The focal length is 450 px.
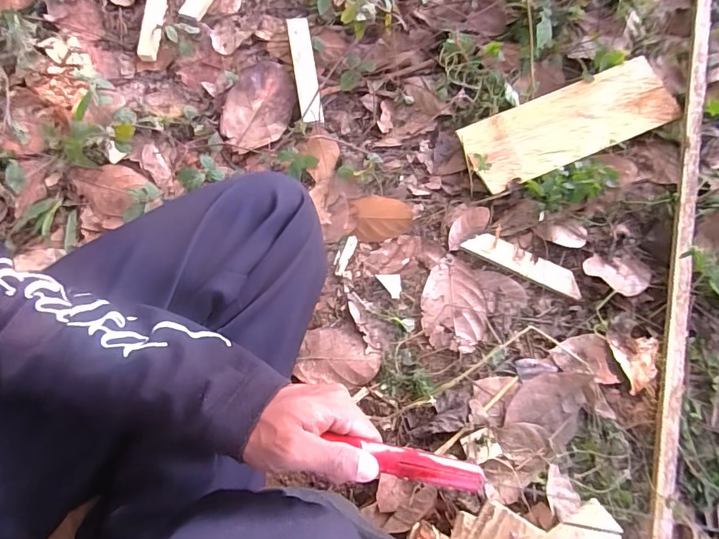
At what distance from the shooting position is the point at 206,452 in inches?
16.45

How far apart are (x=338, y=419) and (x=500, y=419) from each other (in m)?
0.284

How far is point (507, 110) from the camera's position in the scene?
649mm

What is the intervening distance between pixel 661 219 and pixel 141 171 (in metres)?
0.717

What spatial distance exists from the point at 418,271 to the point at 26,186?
1.807ft

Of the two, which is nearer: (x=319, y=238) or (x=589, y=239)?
(x=319, y=238)

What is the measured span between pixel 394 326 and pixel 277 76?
1.382ft

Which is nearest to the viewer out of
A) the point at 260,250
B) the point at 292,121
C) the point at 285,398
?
the point at 285,398

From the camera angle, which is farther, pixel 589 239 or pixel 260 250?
pixel 589 239

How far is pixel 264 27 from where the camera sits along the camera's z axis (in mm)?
734

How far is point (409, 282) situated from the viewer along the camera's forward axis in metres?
0.599

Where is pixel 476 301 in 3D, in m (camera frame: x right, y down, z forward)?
(0.151, 0.041, 0.580)

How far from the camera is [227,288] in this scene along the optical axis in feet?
1.329

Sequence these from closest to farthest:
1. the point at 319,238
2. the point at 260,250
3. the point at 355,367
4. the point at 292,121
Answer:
the point at 260,250
the point at 319,238
the point at 355,367
the point at 292,121

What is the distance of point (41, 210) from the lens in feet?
1.986

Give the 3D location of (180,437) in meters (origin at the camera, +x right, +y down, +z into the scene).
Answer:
(-0.122, 0.114, 0.306)

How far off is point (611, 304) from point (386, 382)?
0.987 ft

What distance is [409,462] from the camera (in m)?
0.313

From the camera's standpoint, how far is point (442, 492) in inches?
19.24

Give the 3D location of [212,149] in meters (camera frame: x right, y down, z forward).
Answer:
(-0.209, -0.171, 0.641)

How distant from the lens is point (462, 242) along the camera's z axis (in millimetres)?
608

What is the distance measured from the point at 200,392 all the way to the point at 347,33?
24.80 inches

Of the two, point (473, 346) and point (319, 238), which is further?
point (473, 346)
